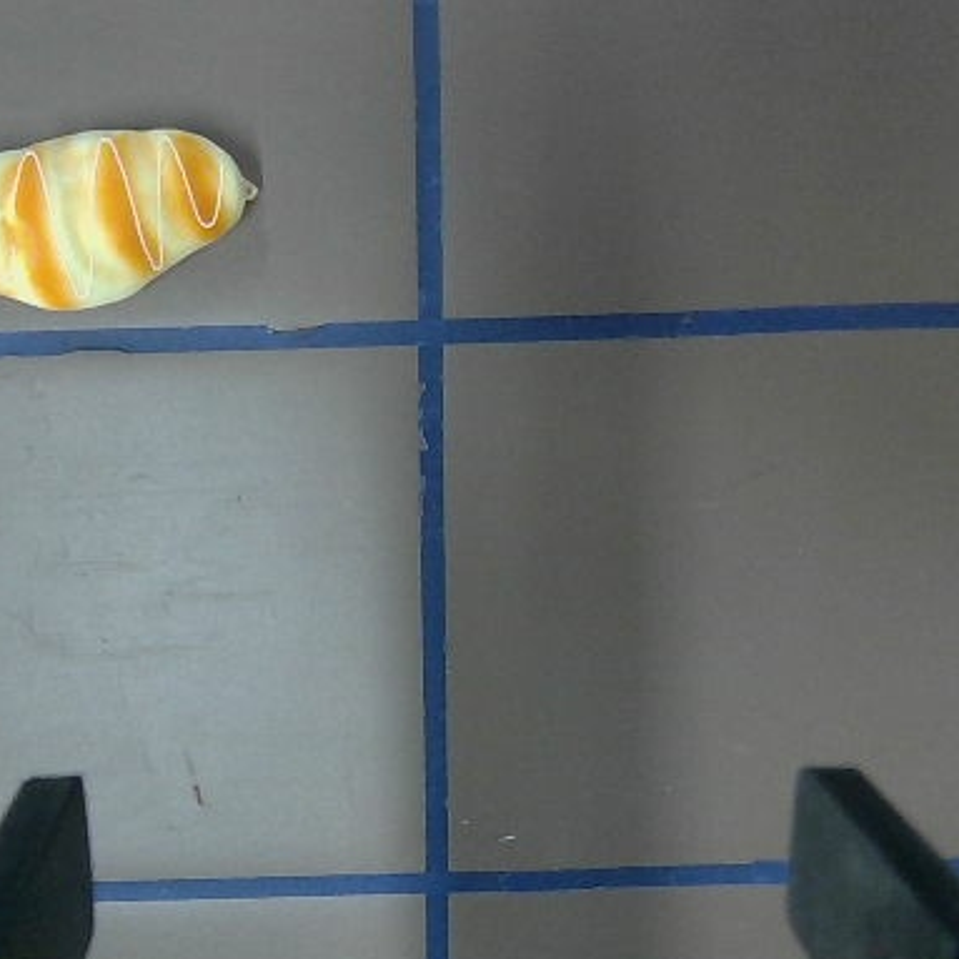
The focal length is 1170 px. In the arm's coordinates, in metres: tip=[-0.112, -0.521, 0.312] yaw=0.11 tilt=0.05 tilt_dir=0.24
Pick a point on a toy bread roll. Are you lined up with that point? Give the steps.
Toy bread roll: at (73, 221)
Going straight down, the gripper lands at: (364, 452)
Offset right in the image ≈ -0.103 m
Offset up in the image ≈ 0.091 m
Image right, in the arm's axes = (cos(yaw), sin(yaw)) = (cos(0.11), sin(0.11)) = (0.994, 0.110)
Image up, in the arm's axes = (-sin(yaw), cos(yaw)) = (-0.110, 0.994)
Move = offset right · image right + offset up · image up = -0.103 · (0.994, 0.110) + 0.091 · (-0.110, 0.994) = (-0.112, 0.079) m
Target = tip + move = (-0.112, -0.521) + (-0.112, 0.079) = (-0.224, -0.442) m
Length of the move = √((-0.112)² + 0.079²) = 0.137 m
Lined up (within 0.02 m)? 0.137 ≥ 0.02, so no
